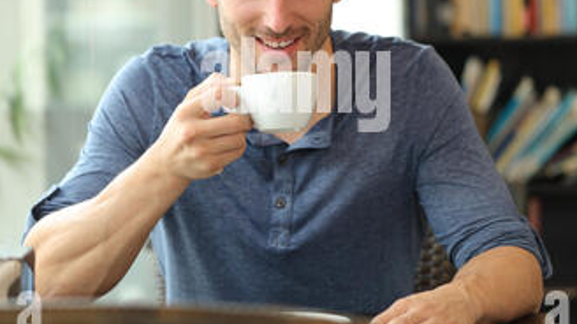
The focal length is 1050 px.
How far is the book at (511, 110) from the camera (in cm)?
304.3
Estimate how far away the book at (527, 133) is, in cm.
304.9
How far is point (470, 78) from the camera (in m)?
3.098
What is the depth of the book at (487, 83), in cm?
309.2
